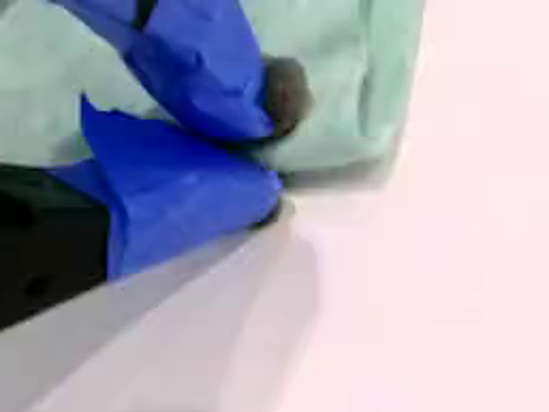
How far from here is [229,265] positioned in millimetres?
152

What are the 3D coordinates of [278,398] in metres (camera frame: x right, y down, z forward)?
(0.001, 0.032, 0.141)

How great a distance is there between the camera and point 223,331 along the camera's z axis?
14.9cm

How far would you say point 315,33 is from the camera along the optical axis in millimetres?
141

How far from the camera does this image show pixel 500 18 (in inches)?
5.56

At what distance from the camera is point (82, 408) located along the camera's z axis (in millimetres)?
158

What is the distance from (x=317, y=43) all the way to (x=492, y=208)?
0.128ft

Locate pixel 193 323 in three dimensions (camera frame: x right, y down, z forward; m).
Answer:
(-0.013, 0.021, 0.152)

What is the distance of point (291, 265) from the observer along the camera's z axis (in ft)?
0.482

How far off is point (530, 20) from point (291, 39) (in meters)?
0.037

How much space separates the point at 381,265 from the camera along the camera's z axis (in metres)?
0.139

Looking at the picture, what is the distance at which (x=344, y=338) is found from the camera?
0.139m

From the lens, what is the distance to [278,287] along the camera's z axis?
14.7cm

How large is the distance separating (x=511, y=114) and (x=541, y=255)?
2.4 cm

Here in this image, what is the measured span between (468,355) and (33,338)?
79 mm

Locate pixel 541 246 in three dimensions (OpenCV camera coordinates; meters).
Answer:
(0.038, 0.006, 0.128)
